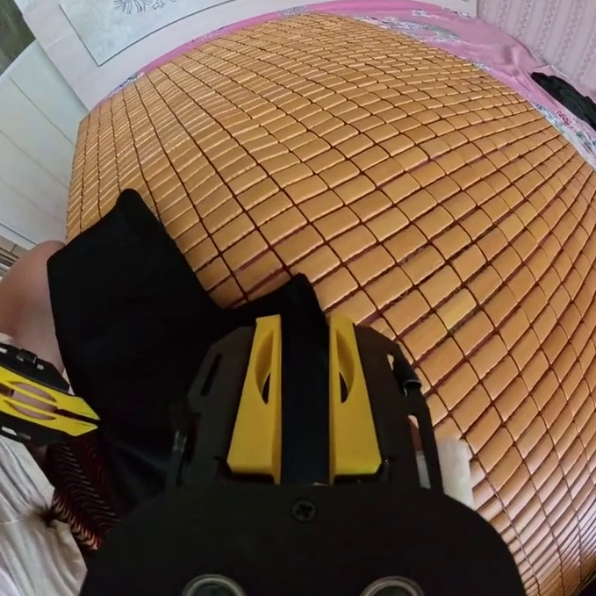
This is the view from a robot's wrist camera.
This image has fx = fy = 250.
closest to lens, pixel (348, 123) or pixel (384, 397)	pixel (384, 397)
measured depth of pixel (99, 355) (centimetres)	19.9
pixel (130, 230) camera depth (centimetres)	23.2
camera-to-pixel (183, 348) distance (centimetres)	19.1
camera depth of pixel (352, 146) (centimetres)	23.7
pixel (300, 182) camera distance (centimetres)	22.7
